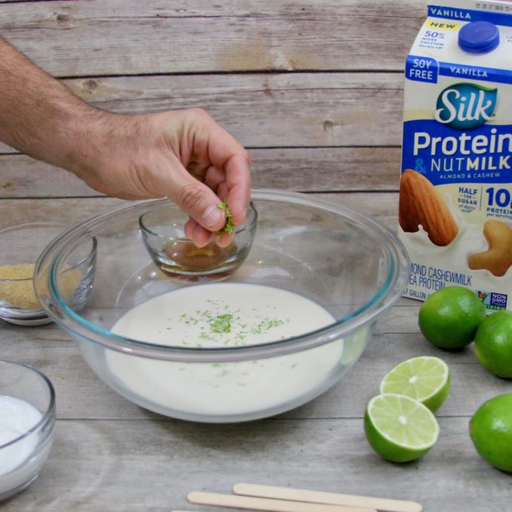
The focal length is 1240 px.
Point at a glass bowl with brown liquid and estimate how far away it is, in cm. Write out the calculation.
Pixel: (185, 250)
Opposite edges: (144, 238), (248, 253)
Span in the image = √((248 − 144)² + (253 − 238)²) = 105 px
Physical span ≈ 8.1 cm
Depth = focal length × physical span ÷ span in the image = 1240 × 8.1 ÷ 105 = 95.7 cm
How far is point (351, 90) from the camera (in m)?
1.05
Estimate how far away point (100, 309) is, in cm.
92.1
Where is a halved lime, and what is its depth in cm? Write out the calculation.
Pixel: (399, 427)
Opposite edges: (366, 409), (433, 444)
Span in the image = √((433 − 366)² + (444 − 409)²) = 76 px
Physical span ≈ 4.7 cm
Depth = focal length × physical span ÷ span in the image = 1240 × 4.7 ÷ 76 = 76.7 cm
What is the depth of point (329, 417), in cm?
82.9
